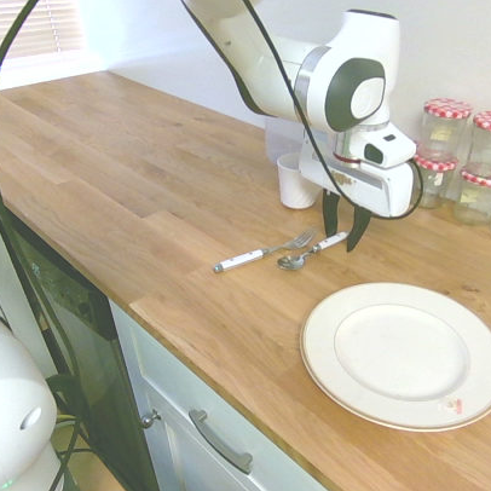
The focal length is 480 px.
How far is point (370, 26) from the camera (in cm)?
56.2
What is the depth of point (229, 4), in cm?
39.2
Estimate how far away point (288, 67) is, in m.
0.56
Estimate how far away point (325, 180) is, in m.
0.75
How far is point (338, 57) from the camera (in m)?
0.54
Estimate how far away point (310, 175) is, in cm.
77.2
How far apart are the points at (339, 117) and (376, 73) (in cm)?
6.8
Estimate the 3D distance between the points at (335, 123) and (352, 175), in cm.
15.2
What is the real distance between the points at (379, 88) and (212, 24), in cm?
21.1
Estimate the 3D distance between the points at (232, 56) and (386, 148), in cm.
23.0
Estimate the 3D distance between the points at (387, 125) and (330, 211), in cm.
17.0
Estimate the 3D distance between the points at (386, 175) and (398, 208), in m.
0.05
